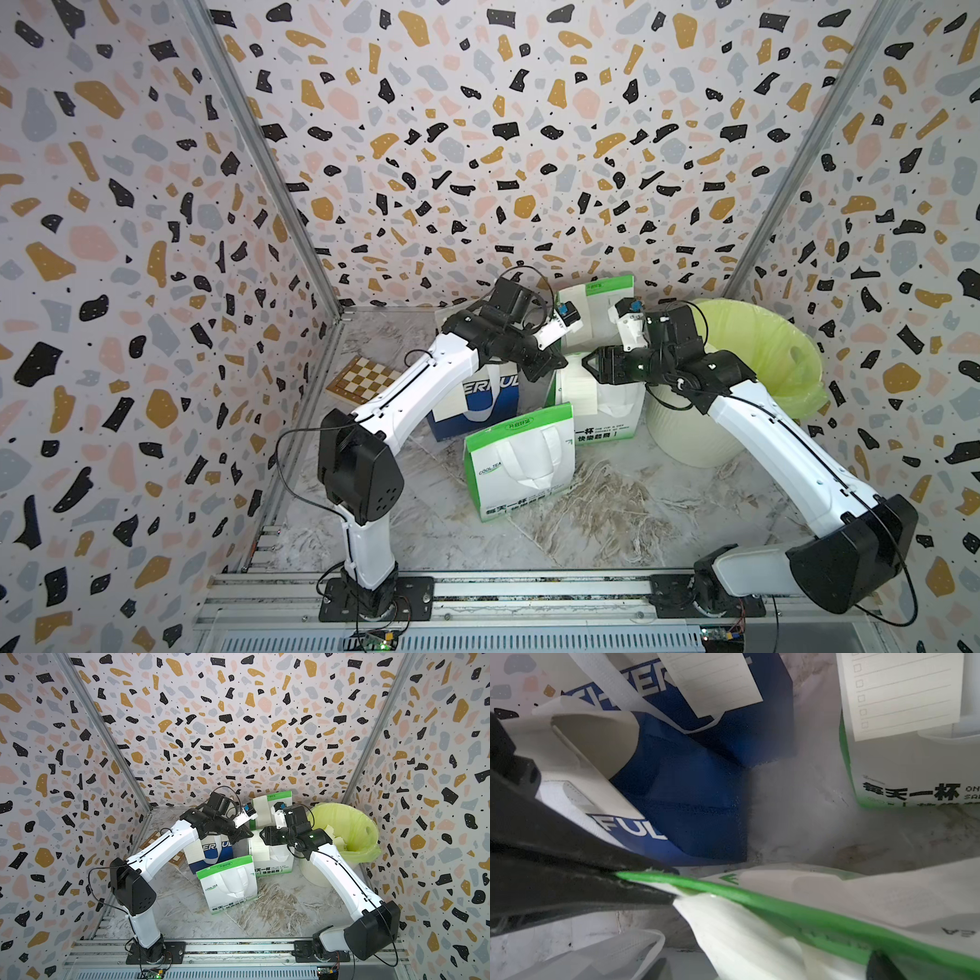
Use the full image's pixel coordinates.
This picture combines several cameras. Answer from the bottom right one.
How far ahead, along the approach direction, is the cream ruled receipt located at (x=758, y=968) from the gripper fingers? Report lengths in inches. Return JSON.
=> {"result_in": 0.7}
